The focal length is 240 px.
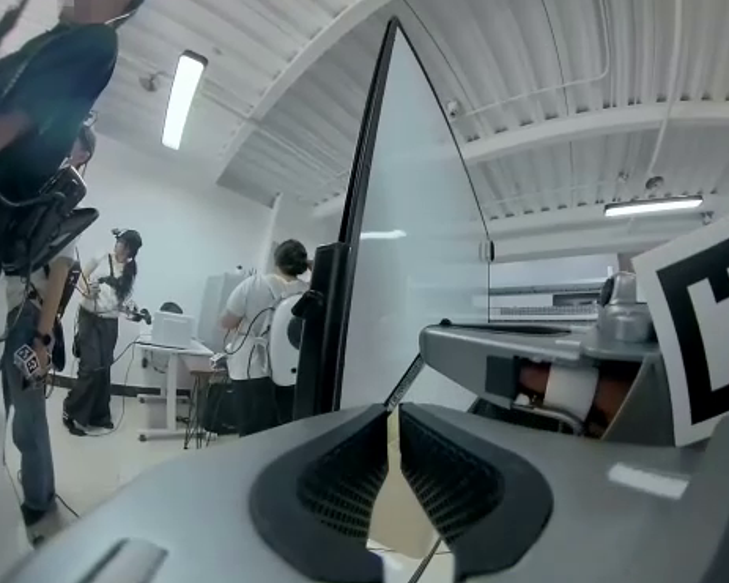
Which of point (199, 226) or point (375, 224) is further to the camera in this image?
point (199, 226)

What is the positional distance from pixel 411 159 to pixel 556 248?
12.044 ft

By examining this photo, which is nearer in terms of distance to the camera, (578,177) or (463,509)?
(463,509)

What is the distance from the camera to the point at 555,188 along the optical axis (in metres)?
2.218

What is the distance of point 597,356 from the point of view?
6.1 centimetres

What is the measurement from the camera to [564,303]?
2.834 meters

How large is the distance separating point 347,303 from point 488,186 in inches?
122.21

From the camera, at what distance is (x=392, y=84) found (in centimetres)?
32.0

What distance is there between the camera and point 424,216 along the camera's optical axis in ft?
1.359

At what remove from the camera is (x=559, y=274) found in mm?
3039

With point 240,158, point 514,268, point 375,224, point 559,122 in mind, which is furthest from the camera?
point 514,268

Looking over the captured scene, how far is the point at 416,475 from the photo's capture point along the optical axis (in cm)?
8.9

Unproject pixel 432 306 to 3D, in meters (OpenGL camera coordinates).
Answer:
(0.129, -0.029, -0.440)

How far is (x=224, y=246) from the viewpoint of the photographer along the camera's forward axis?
3024 millimetres

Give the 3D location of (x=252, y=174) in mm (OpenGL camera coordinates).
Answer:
(-1564, 1605, -2985)

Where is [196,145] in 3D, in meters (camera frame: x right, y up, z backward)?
(-2.048, 1.719, -2.314)

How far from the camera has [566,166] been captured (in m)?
1.826

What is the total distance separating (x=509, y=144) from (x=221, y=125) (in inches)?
111.95

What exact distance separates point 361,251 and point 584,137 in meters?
2.415

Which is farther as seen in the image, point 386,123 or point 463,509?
point 386,123

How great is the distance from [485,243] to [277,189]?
3.200 m

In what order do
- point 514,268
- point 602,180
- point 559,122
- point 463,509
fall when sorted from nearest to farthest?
point 463,509 < point 559,122 < point 602,180 < point 514,268

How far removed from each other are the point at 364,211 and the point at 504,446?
244mm
